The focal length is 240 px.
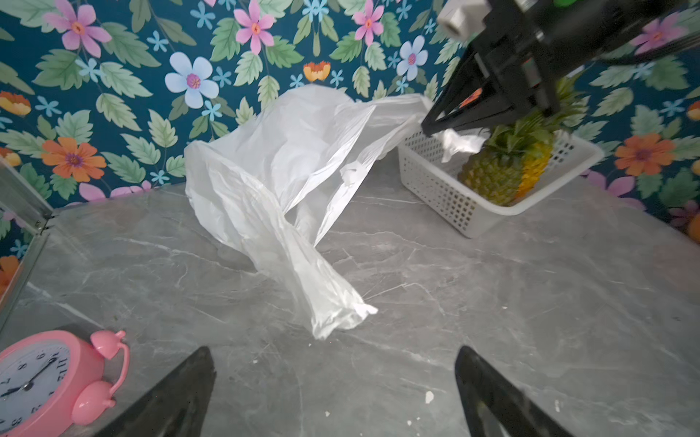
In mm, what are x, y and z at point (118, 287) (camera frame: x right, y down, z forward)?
(-334, 96, 370)

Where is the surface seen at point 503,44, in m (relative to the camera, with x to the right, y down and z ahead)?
(0.124, -0.123, 0.183)

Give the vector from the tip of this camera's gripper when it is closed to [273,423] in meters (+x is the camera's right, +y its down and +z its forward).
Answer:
(-0.071, 0.158, 0.171)

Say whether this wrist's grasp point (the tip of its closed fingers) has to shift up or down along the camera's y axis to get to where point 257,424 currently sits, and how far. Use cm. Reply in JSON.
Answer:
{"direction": "down", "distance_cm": 15.8}

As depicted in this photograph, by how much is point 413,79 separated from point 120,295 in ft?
2.449

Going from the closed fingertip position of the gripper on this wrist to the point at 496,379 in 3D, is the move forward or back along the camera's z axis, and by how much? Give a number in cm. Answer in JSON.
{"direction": "back", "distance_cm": 1.9}

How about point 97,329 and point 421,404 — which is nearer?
point 421,404

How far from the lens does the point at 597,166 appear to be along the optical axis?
60.9 cm

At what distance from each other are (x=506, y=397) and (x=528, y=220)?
21.31 inches

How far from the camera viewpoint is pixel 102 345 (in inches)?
11.89

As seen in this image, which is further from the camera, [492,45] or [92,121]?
[92,121]

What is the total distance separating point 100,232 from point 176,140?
212 mm

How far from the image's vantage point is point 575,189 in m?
0.565

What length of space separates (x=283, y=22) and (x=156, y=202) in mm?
413

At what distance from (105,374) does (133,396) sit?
1.96 inches

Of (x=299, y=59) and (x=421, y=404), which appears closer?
(x=421, y=404)

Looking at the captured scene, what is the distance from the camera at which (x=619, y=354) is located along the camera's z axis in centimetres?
32.5

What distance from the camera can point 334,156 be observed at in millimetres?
265

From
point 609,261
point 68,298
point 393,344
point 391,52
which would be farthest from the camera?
point 391,52

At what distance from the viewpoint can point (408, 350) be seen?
0.321m

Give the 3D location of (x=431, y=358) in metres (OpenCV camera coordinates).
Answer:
(0.120, 0.168, 0.314)

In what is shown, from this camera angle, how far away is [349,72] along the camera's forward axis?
570mm

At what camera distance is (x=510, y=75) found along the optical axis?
7.46 inches

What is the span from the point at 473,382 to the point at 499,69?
0.206m

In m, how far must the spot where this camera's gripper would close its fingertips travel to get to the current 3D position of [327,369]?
0.242

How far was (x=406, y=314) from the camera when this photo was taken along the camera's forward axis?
1.157ft

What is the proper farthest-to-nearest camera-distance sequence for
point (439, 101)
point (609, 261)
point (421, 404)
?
1. point (609, 261)
2. point (421, 404)
3. point (439, 101)
